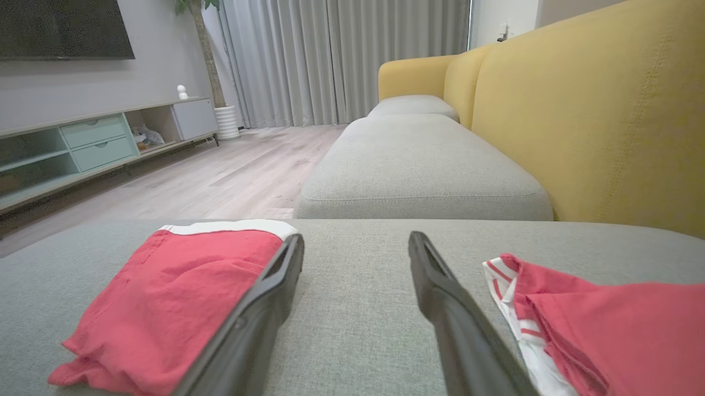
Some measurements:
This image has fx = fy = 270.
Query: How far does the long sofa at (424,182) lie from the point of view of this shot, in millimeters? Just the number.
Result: 577
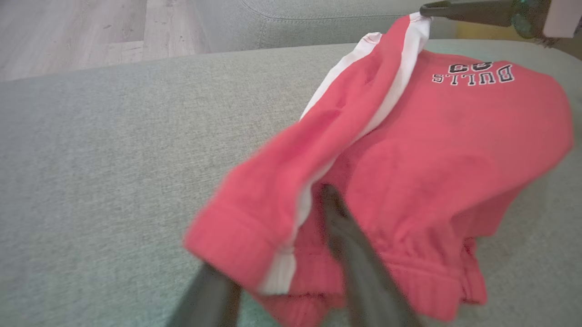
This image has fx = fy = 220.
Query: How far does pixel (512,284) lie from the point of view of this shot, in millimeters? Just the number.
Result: 116
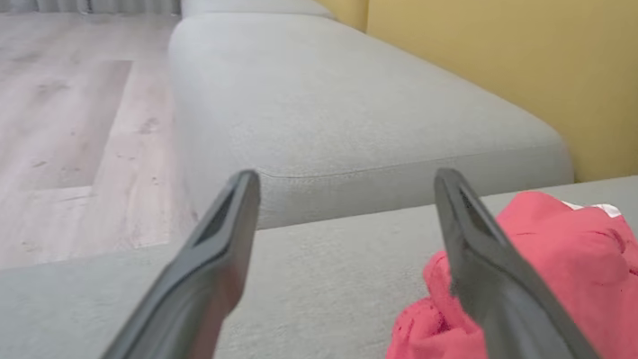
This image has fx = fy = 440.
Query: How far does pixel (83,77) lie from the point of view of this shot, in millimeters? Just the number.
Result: 1839
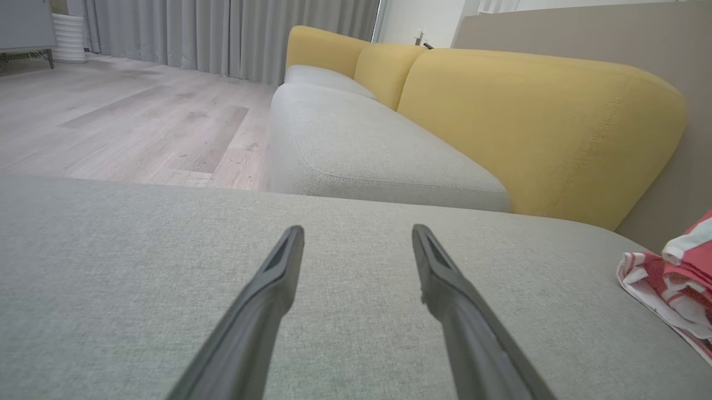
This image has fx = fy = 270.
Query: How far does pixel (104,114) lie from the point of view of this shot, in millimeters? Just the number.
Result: 1352
